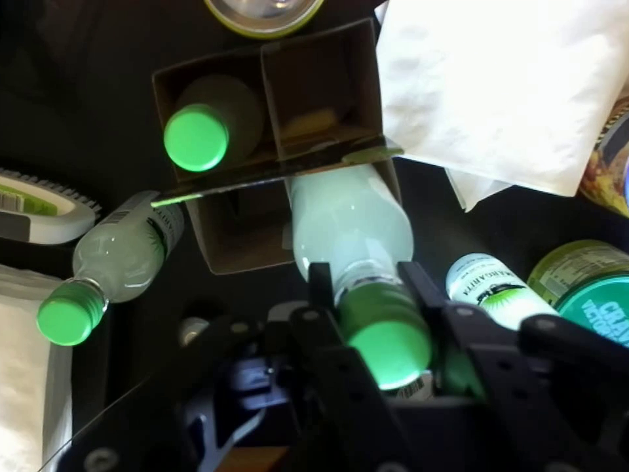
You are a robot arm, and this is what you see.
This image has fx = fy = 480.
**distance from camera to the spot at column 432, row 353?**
~13.9 cm

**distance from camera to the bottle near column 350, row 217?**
~17.7 cm

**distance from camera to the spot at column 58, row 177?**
~35.9 cm

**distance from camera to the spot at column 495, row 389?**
~9.4 cm

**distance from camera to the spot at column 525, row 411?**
~8.7 cm

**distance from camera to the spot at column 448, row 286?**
~39.4 cm

